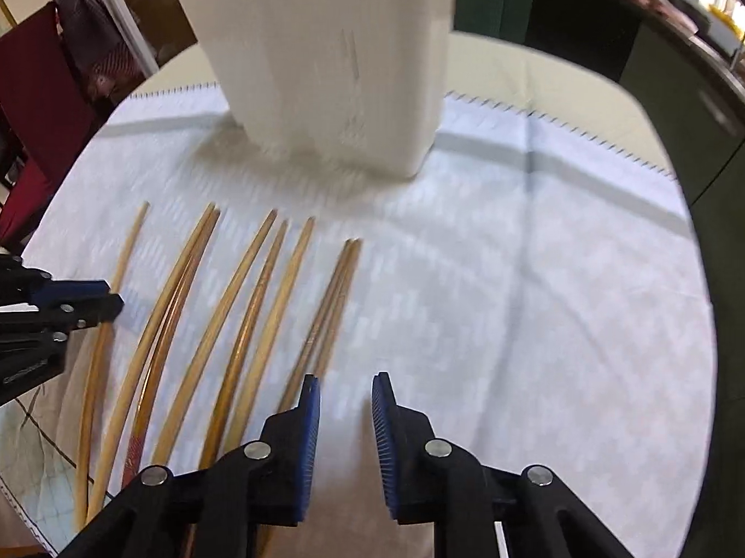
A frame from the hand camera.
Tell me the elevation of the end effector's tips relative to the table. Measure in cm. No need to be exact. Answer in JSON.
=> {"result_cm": 2}
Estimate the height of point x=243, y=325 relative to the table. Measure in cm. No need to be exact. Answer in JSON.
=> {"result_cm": 0}
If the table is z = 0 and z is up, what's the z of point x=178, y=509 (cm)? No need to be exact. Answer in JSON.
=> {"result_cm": 9}
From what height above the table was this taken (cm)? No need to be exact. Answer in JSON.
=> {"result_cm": 15}
